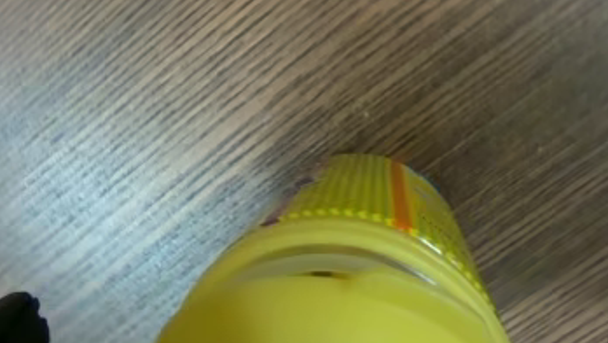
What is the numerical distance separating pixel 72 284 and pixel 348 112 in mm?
103

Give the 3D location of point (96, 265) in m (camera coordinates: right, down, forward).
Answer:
(-0.064, 0.029, 0.182)

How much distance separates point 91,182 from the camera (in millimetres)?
178

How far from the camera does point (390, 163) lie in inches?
5.93

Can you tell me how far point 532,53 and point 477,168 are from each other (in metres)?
0.035

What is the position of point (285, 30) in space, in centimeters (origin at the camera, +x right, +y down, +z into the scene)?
(-0.5, -4.0, 16.0)

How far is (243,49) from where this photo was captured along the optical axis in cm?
16.3

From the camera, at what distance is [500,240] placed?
0.534 ft

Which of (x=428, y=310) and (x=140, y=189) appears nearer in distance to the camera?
(x=428, y=310)

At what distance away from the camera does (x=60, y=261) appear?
184 mm

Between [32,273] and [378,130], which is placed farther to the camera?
[32,273]

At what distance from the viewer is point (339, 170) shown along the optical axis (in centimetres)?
13.7

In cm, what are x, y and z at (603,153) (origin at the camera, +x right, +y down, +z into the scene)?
(8.4, -0.5, 15.4)

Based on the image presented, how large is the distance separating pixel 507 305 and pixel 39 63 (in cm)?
15.7

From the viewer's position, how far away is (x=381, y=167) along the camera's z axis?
0.141m

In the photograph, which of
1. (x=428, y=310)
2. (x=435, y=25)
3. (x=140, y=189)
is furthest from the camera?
(x=140, y=189)

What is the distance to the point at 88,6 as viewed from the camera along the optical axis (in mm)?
168

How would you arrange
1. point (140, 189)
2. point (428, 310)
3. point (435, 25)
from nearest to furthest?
point (428, 310) < point (435, 25) < point (140, 189)

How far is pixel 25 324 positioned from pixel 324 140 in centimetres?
9.3

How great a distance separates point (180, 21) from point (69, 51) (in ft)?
0.119

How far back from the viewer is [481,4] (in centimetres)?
15.1

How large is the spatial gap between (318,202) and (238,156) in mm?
71

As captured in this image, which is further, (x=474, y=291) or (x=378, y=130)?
(x=378, y=130)
